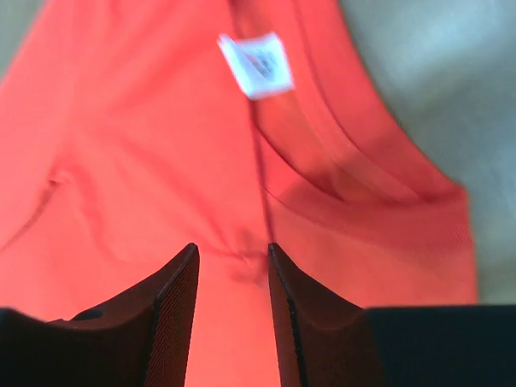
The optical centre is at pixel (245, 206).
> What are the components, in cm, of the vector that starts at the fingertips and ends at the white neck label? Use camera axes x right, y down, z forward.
(1.1, -8.6, 0.3)
